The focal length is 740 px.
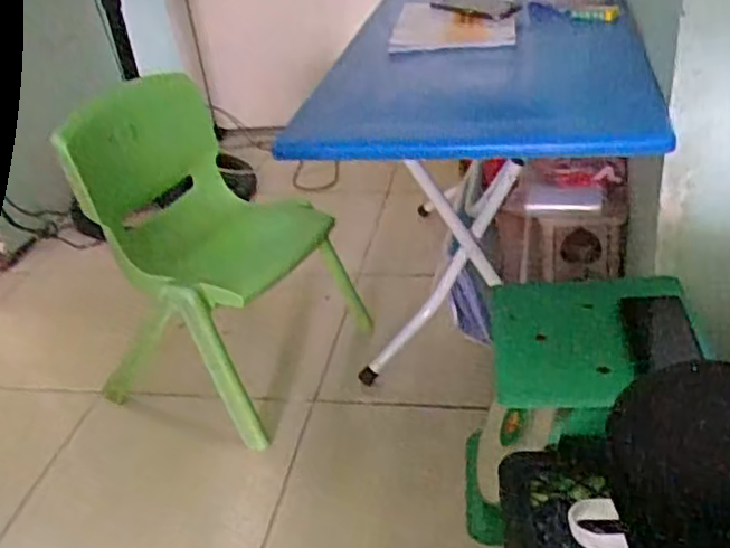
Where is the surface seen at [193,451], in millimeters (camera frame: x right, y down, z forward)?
(-287, 298, 1251)

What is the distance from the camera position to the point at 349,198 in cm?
202.8

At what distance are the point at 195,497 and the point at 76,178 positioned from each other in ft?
1.754

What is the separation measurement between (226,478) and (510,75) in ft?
2.493

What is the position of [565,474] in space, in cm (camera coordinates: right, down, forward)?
(23.5, 23.6, 87.6)

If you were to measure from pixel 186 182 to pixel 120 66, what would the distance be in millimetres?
774

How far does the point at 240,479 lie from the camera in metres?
1.147

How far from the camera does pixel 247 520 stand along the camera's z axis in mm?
1083

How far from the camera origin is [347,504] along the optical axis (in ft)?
3.677

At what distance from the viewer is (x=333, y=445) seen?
1.208 metres

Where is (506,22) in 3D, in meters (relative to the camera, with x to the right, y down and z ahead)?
(0.249, -0.441, 1.308)

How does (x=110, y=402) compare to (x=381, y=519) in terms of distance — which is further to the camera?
(x=110, y=402)

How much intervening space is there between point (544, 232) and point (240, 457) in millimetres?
696

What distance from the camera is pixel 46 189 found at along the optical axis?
1974 millimetres

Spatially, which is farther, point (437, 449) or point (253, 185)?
point (253, 185)

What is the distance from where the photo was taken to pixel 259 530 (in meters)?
1.066

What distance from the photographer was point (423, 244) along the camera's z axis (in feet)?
6.620

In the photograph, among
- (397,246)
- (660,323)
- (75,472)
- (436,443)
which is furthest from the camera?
(397,246)

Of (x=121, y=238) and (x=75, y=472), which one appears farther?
(x=75, y=472)

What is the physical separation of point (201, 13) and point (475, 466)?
1.817 metres

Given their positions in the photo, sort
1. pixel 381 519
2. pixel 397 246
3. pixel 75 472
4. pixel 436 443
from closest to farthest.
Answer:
pixel 381 519 → pixel 436 443 → pixel 75 472 → pixel 397 246

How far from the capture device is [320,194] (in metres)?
2.051

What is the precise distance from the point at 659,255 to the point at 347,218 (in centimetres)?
116.4
